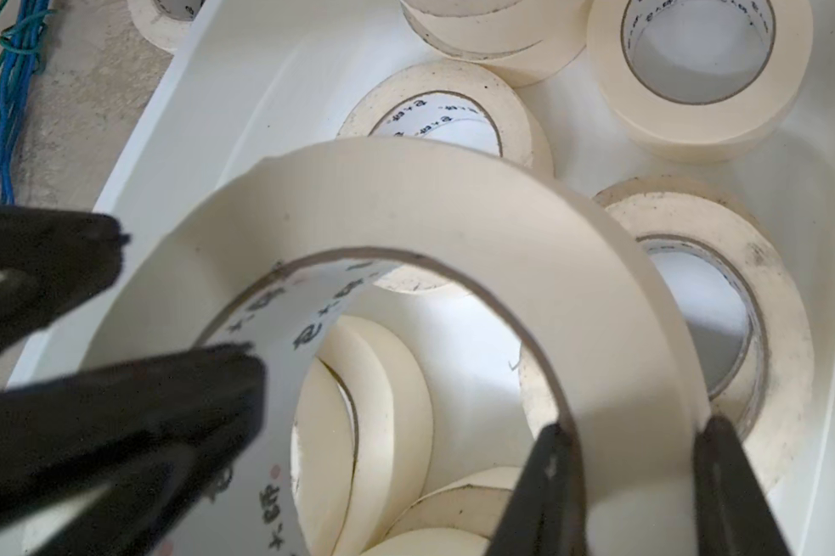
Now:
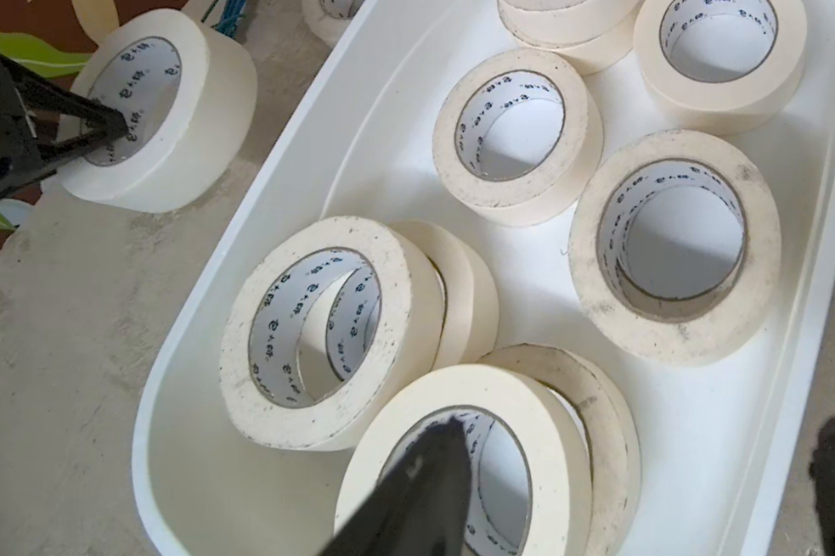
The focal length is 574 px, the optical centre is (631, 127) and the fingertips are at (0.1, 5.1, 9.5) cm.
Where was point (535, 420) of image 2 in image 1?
out of view
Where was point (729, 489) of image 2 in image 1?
out of view
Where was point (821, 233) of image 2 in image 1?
out of view
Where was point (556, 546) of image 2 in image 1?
out of view
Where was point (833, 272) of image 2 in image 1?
out of view
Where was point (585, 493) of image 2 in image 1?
out of view
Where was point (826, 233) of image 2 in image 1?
out of view
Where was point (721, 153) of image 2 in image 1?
[722, 226]
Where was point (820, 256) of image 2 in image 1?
out of view
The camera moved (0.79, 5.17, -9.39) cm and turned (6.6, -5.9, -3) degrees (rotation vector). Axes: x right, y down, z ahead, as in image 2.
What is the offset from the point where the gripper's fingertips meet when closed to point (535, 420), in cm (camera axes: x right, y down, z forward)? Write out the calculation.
Match in image 1: out of view, so can't triangulate
Depth by eye: about 27.4 cm
Right of the camera: about -4.6 cm
Down from the camera: about 13.1 cm
From the fingertips = (right, down, depth) - fingertips = (-4.6, 13.1, 27.4) - (0.1, 5.1, 9.5) = (-4.7, 8.0, 17.9) cm
Would closing now pinch that exact spot? no
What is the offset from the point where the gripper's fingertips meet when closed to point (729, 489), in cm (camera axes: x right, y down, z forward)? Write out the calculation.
Match in image 1: out of view, so can't triangulate
Depth by eye: about 30.1 cm
Right of the camera: about 5.1 cm
Down from the camera: about 17.7 cm
From the fingertips = (right, down, depth) - fingertips = (5.1, 17.7, 30.1) - (0.1, 5.1, 9.5) = (5.0, 12.6, 20.6) cm
Would closing now pinch that exact spot? no
